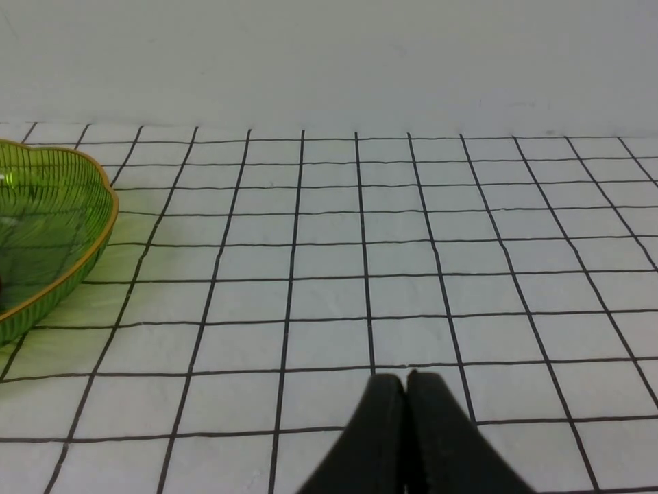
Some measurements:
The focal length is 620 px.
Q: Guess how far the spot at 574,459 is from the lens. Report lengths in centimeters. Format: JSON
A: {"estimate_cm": 28.3}
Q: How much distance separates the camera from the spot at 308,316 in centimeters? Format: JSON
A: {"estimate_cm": 37.0}
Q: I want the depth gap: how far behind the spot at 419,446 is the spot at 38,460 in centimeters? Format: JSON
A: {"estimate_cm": 20.9}
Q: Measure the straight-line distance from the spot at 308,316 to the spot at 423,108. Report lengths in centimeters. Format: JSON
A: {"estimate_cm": 26.8}
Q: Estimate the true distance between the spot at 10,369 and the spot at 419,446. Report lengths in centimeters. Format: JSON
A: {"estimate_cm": 31.5}
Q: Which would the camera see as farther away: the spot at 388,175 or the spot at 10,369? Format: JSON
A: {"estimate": "spot at 388,175"}
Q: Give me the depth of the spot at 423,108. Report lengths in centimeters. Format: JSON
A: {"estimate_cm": 55.7}
